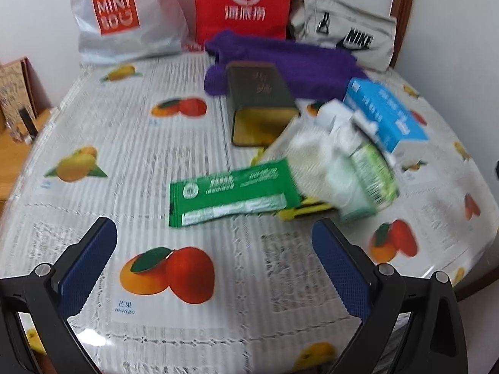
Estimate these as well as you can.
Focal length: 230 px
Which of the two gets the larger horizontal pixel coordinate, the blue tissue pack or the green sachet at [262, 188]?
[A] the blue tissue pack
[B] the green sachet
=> [A]
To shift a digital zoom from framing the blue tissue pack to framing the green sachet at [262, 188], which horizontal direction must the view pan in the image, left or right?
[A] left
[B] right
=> [A]
